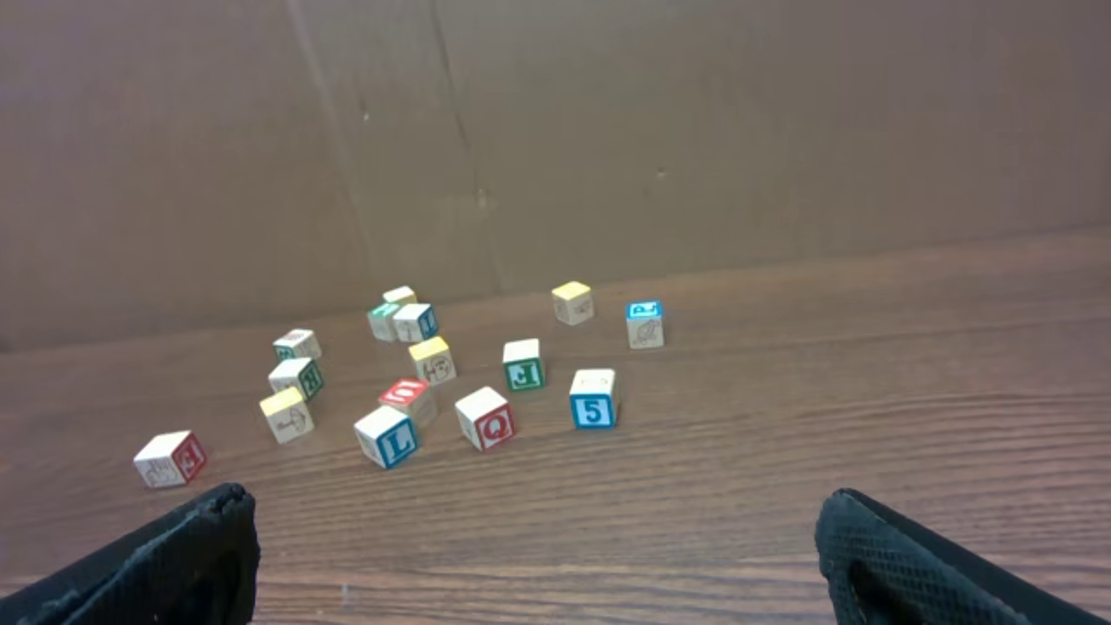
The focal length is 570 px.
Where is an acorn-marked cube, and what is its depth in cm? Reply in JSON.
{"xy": [170, 459], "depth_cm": 42.0}
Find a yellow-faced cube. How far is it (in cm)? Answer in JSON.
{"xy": [429, 353], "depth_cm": 48.8}
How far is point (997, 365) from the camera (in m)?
0.386
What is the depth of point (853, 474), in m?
0.323
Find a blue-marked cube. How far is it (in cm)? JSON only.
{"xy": [596, 400], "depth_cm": 39.4}
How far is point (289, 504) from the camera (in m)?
0.390
